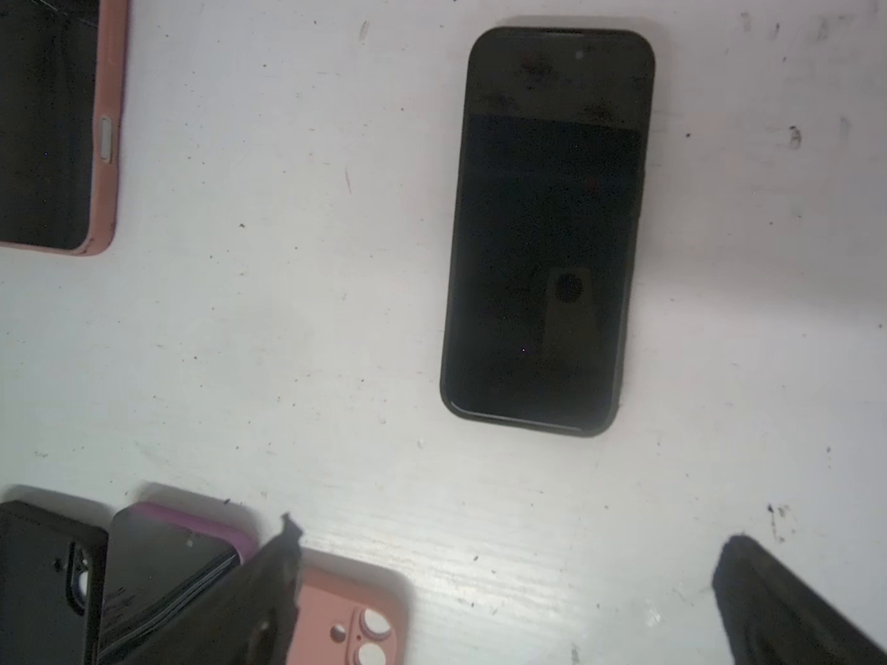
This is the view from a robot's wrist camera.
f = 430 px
Query: Holding the gripper in place, would the pink case at column 40, row 87 need a rightward shift to come in line with it?
[A] No
[B] Yes
Result: B
Query: gripper needs to back off from the black case at column 548, row 228 — up or down in the frame?
[A] down
[B] up
Result: A
Query: If you use the black case at column 548, row 228 as a reference, is the pink case at column 40, row 87 on the left or the right in the photo?
[A] right
[B] left
Result: B
Query: Judging by the image, which way, down or up, should the pink case at column 40, row 87 go to reach the black case at column 548, row 228?
[A] up
[B] down
Result: B
